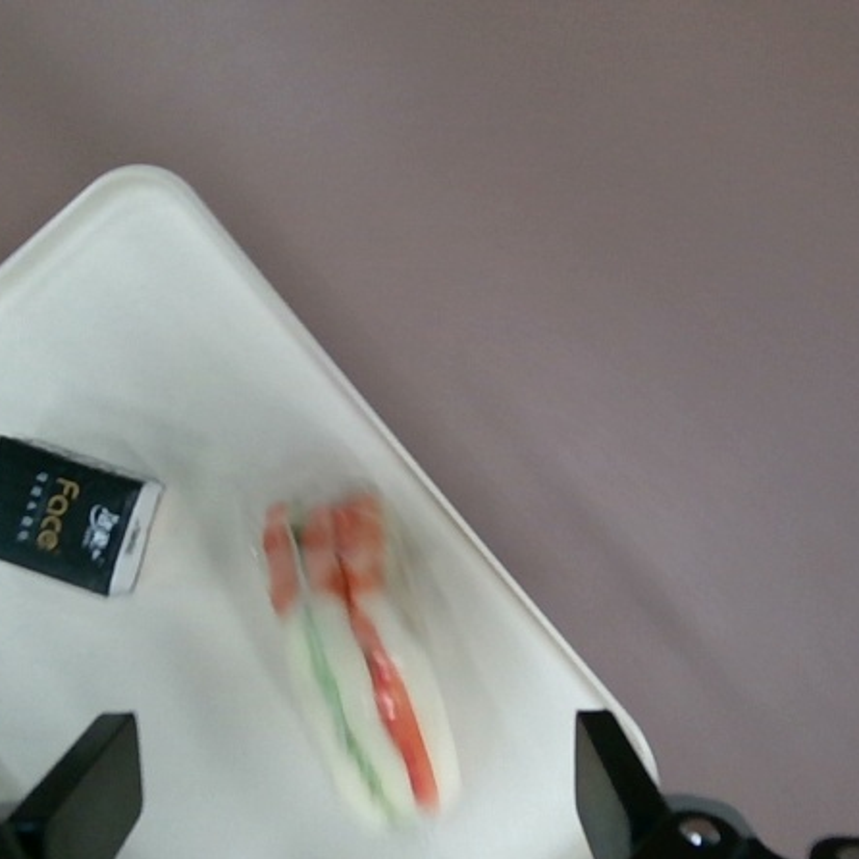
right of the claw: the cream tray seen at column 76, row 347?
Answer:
No
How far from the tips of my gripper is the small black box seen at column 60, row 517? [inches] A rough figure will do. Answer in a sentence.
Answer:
Measured at the fingertips, my distance to the small black box seen at column 60, row 517 is 9 in.
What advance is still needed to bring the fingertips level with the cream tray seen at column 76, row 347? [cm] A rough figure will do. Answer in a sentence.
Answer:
The axial distance from the jaws to the cream tray seen at column 76, row 347 is 22 cm.
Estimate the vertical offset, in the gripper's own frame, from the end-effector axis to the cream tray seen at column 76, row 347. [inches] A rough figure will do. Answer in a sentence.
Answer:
The up/down offset of the cream tray seen at column 76, row 347 from the tool axis, in the gripper frame, is 3 in up.
